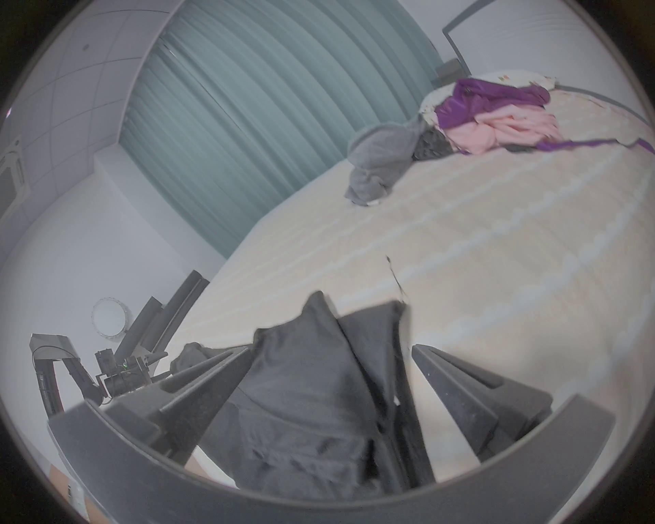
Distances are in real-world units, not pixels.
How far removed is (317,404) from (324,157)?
162.2cm

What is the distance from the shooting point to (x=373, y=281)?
0.20 meters

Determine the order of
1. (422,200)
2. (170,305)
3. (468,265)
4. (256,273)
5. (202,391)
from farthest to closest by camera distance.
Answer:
(170,305) > (256,273) > (422,200) > (468,265) > (202,391)

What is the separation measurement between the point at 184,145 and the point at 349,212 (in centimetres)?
220.5

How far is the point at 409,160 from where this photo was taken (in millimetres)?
362

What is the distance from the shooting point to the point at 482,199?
6.76 inches

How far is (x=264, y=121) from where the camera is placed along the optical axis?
1.23 metres

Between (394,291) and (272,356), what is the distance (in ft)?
0.57

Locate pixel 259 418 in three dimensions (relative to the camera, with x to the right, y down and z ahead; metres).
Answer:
(-0.075, 0.173, 0.149)

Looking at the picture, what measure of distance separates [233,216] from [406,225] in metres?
2.20

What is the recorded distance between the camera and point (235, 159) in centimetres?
148.2

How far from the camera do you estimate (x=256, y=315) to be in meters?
0.32

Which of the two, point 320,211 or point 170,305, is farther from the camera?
point 170,305

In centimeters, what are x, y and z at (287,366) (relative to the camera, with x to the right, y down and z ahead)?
(-4.6, 12.1, 18.4)

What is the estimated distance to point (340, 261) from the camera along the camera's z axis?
0.27 metres

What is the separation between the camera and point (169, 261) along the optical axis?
6.047ft

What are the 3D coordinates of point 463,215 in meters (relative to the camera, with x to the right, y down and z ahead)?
(0.166, -0.056, 0.178)

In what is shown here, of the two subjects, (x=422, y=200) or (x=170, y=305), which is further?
(x=170, y=305)

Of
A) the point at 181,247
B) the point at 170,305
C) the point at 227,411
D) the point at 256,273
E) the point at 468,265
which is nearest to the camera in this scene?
the point at 468,265

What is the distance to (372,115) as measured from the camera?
1.10 metres

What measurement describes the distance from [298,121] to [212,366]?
166.7 centimetres

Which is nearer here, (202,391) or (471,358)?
(202,391)

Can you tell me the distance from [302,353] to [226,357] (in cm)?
12.5
